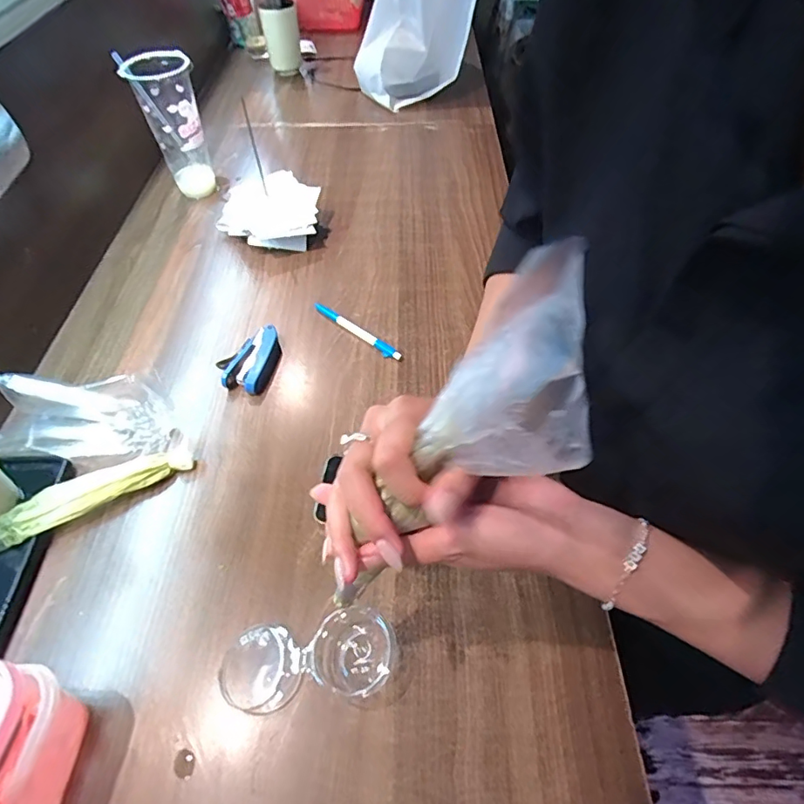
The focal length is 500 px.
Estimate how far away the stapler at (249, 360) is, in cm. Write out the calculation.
Opposite edges: (221, 384), (278, 338)
Real size across the line of sight ~ 8.5 cm
Size in the image = sqrt((278 - 221)**2 + (384 - 338)**2) = 73 px
Depth = focal length * real size / size in the image = 500 * 8.5 / 73 = 58.2 cm
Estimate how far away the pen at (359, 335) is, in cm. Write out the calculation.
Opposite edges: (314, 305), (401, 360)
Real size across the line of sight ~ 12.5 cm
Size in the image = sqrt((401 - 314)**2 + (360 - 305)**2) = 103 px
Depth = focal length * real size / size in the image = 500 * 12.5 / 103 = 60.7 cm
